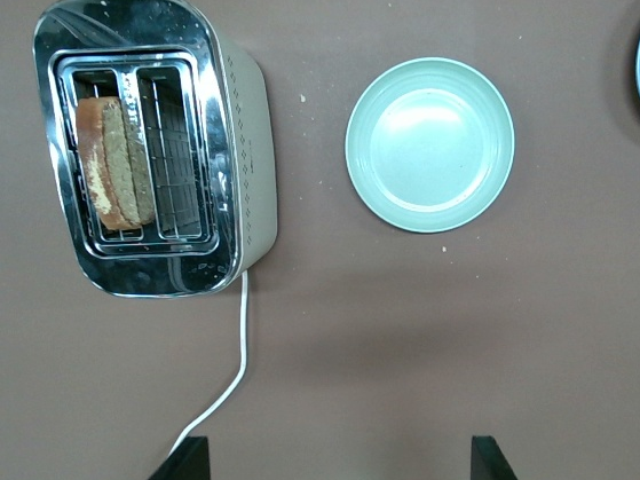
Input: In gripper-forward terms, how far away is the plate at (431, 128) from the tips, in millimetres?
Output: The plate at (431, 128): 385mm.
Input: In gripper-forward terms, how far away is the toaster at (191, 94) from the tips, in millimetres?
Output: The toaster at (191, 94): 212mm.
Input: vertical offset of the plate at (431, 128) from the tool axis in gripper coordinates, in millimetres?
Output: It's 207mm up.
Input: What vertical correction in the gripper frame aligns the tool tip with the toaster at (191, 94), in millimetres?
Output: Move the gripper 193mm up.
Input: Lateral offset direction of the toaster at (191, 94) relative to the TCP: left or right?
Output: Left, judging by the image.
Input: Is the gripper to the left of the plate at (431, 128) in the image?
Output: yes
